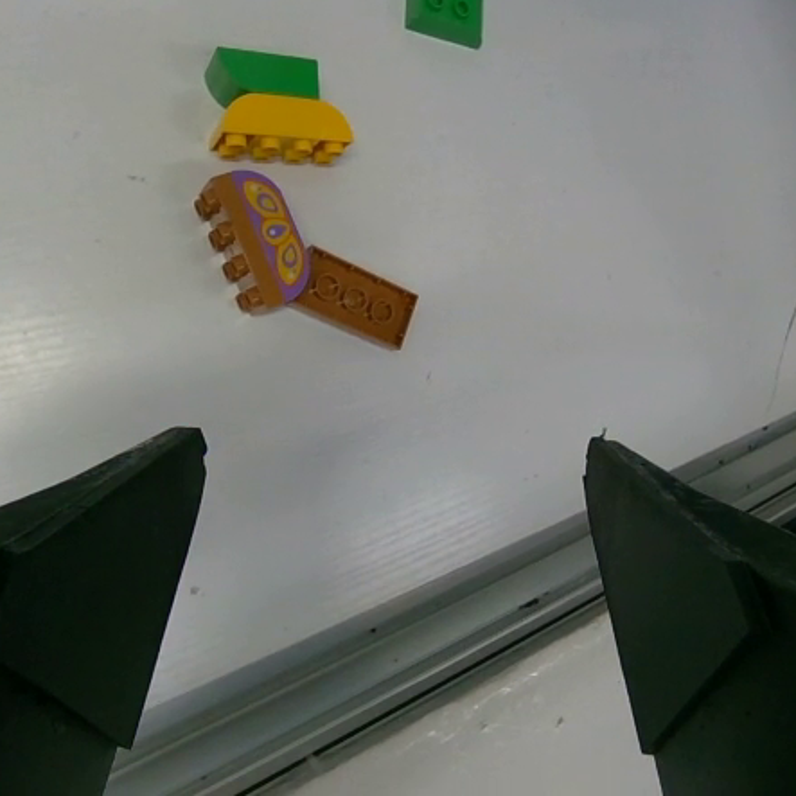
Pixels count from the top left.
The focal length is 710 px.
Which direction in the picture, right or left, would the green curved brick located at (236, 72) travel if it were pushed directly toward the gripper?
right
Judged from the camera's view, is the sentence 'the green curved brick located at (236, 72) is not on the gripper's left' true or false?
false
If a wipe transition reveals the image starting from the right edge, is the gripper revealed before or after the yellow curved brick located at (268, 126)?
before
